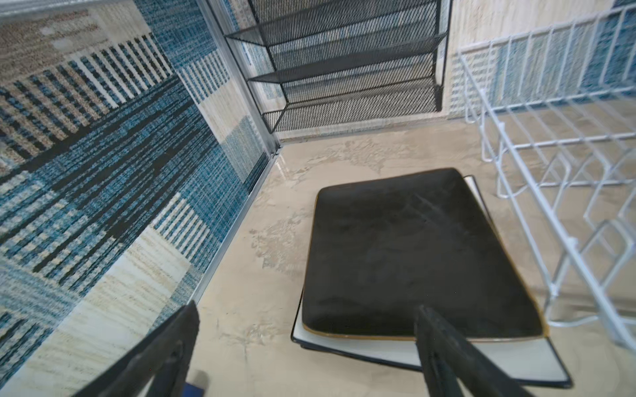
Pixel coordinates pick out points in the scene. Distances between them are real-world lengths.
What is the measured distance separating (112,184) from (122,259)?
0.328ft

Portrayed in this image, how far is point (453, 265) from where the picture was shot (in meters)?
0.221

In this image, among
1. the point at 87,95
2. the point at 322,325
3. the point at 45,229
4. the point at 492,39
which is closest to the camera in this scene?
the point at 322,325

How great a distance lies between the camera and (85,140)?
284 millimetres

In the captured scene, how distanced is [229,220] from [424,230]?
40.2 centimetres

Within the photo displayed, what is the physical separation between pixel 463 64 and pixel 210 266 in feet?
1.903

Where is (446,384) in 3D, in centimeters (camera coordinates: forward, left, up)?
(7.5, -4.8, -6.1)

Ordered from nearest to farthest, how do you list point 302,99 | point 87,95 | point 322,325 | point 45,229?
point 322,325 → point 45,229 → point 87,95 → point 302,99

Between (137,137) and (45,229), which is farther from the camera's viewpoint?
(137,137)

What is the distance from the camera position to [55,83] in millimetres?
260

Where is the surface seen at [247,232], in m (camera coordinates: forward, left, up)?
(0.412, 0.107, -0.070)

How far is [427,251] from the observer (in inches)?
9.41

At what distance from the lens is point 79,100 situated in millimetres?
279

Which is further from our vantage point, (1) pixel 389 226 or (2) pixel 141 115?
(2) pixel 141 115

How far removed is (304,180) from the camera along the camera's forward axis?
1.539ft

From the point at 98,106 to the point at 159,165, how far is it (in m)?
0.104

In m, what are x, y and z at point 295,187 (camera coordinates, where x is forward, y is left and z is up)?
(0.462, 0.021, 0.008)

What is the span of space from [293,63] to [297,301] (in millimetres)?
448

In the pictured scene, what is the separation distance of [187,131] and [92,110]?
14.2 cm

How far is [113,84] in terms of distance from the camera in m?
0.312

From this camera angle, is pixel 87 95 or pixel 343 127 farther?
pixel 343 127

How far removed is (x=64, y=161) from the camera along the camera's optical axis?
265mm

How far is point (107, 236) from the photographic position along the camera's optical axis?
30.2cm
